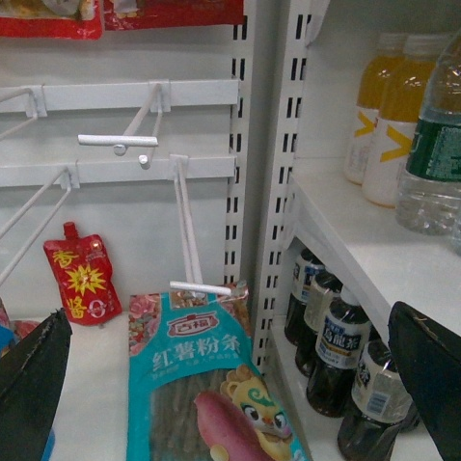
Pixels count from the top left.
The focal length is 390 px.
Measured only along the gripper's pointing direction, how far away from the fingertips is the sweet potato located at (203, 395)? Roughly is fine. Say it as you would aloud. Twenty-three centimetres
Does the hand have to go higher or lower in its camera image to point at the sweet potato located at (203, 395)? Down
